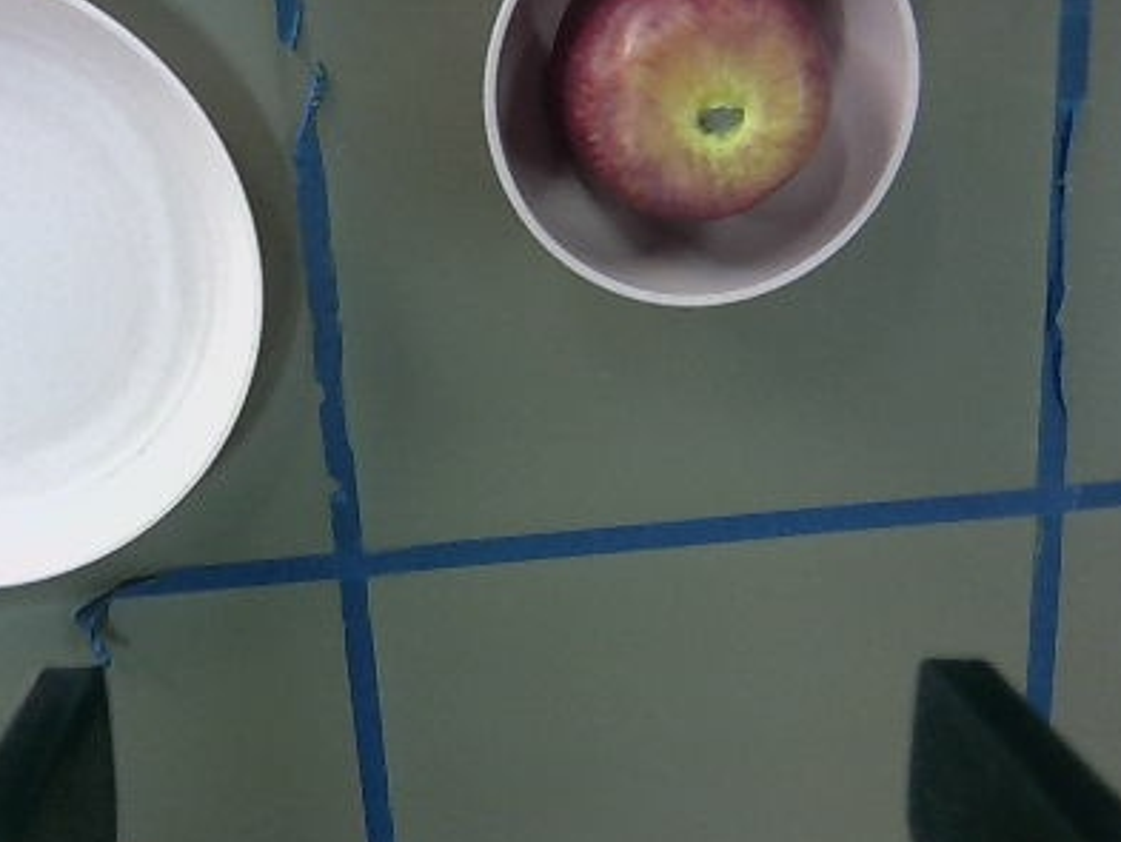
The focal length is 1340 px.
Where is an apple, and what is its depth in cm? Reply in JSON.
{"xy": [688, 61], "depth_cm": 34.9}
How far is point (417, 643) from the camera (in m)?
0.467
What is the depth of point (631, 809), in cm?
48.8
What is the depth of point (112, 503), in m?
0.429
